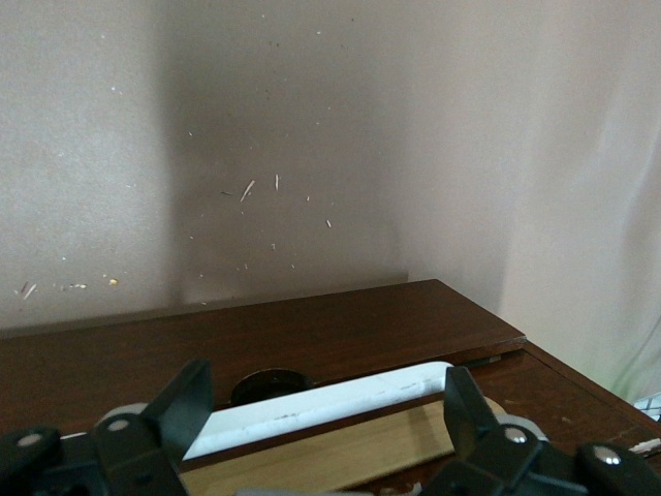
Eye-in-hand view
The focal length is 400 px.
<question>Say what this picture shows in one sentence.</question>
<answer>A black two-fingered gripper is positioned over a dark brown wooden surface with a long white piece and a light wooden piece, next to a scuffed pale wall.</answer>
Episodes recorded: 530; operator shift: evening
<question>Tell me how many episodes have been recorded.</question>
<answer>530 episodes</answer>
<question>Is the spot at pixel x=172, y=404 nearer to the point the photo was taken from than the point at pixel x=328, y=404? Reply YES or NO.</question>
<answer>YES</answer>
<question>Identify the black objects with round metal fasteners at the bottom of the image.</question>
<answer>They are the fingers of the gripper.</answer>
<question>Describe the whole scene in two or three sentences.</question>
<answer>A dark brown wooden piece of furniture stands against a greyish-beige wall marked with small chips and scratches, with pale fabric-like material hanging on the right. A long white piece with worn marks and a light tan wooden piece lie side by side on the wood, near a dark round opening. Black gripper fingers reach in from the bottom of the view.</answer>
